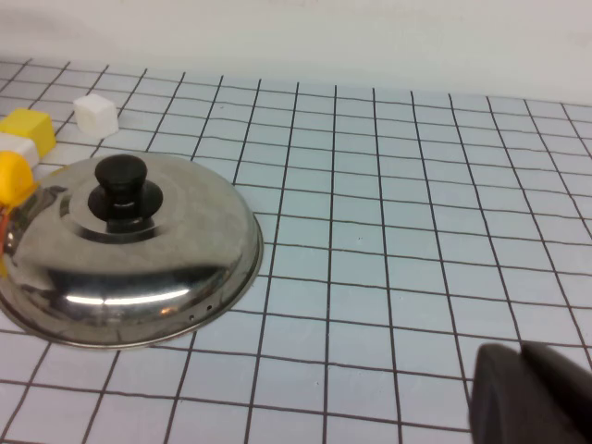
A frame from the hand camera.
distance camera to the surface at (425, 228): 0.518 metres
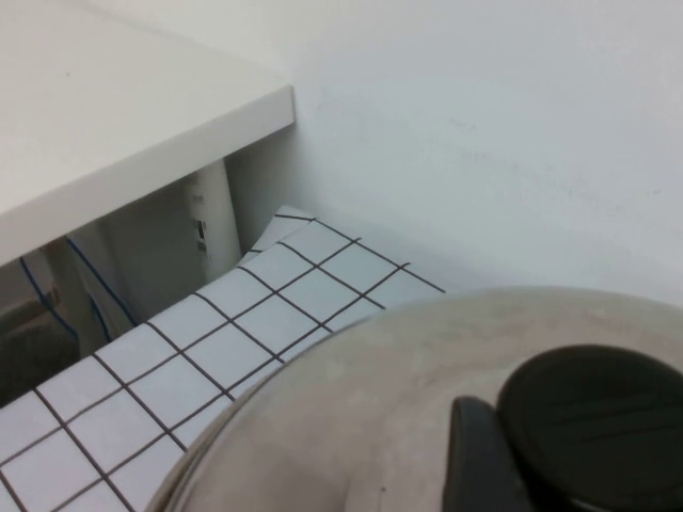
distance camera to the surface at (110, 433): 0.363 metres
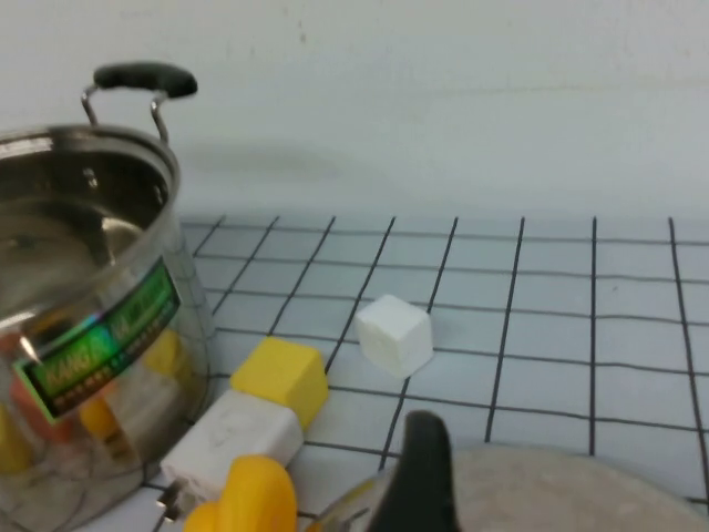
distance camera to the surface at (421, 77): 0.445 metres
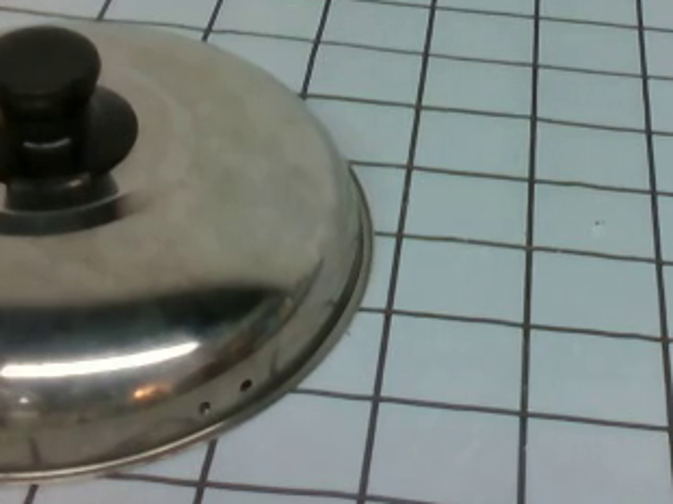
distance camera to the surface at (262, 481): 0.405 metres
